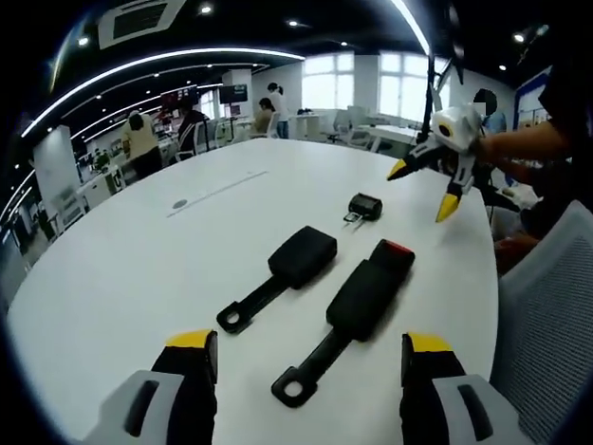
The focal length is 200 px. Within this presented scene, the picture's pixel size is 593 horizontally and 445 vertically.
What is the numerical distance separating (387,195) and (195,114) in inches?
87.39

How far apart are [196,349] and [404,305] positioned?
0.20 m

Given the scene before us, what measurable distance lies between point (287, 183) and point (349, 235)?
0.741ft

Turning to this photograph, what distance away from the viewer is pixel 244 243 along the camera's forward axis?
0.926 feet

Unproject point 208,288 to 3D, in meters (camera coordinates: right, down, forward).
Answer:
(-0.106, 0.077, 0.214)

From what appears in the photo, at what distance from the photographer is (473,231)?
0.28 m

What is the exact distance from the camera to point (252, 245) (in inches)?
10.94

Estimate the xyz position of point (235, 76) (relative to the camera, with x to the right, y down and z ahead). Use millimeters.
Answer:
(-1840, -4358, 4616)

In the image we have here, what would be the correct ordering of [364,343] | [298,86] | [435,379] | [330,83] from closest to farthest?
[435,379]
[364,343]
[330,83]
[298,86]

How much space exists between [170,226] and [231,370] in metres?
0.30

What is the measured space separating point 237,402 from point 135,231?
0.40 metres

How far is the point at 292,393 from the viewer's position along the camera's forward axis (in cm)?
11.7

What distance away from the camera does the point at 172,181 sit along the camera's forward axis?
57.5cm

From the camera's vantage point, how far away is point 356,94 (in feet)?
11.87

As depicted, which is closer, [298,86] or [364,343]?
[364,343]

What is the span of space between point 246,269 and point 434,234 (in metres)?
0.29

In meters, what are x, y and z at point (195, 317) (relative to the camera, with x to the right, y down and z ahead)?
(-0.110, 0.099, 0.180)

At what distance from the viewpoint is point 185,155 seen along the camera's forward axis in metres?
1.86

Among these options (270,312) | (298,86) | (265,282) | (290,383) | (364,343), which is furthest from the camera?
(298,86)

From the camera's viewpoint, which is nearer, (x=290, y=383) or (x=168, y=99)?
(x=290, y=383)

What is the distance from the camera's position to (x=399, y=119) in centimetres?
319.4

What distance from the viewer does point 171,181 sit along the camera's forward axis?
575 millimetres
